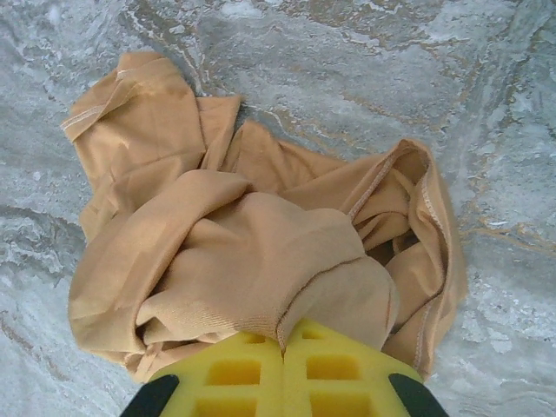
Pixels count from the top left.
Q1. Taking 300 mm as the threshold, is the surface at (x=486, y=89) beyond it from the camera? (Y/N)
A1. N.

Q2. Taking 400 mm as the threshold, is the surface at (x=248, y=160) beyond it from the camera? (Y/N)
A2. N.

Q3. Taking 610 mm as the threshold, is the surface at (x=261, y=40) beyond it from the camera? (Y/N)
A3. N.

Q4. Taking 160 mm as the threshold, is the surface at (x=379, y=361) beyond it from the camera? (Y/N)
A4. N.

